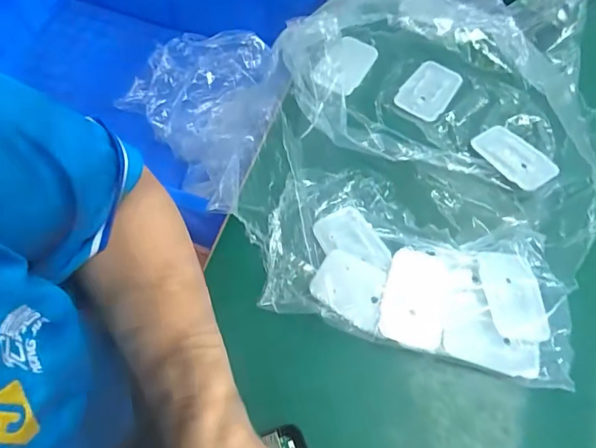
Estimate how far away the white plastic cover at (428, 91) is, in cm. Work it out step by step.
Endpoints: (443, 65), (411, 115)
Real size ≈ 5.6 cm
Apparent size = sqrt((443 - 411)^2 + (115 - 65)^2) = 59 px
Focal length ≈ 450 px
Distance = focal length * real size / apparent size = 450 * 5.6 / 59 = 42.7 cm
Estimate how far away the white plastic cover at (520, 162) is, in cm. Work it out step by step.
Endpoints: (481, 132), (546, 182)
Real size ≈ 7.2 cm
Apparent size = sqrt((546 - 481)^2 + (182 - 132)^2) = 82 px
Distance = focal length * real size / apparent size = 450 * 7.2 / 82 = 39.5 cm
